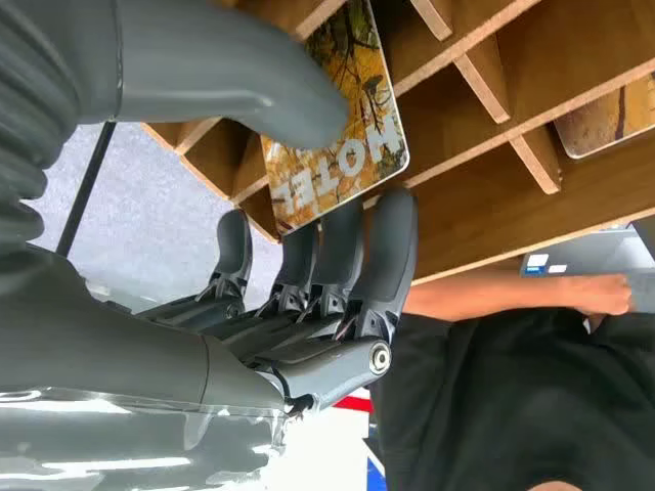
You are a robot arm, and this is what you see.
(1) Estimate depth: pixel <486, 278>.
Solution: 23.6 inches
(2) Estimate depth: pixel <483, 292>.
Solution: 23.7 inches
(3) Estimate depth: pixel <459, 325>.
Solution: 26.3 inches
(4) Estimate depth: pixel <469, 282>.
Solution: 23.8 inches
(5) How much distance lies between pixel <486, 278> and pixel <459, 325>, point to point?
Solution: 4.1 inches
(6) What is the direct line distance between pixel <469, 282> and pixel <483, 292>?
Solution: 0.9 inches
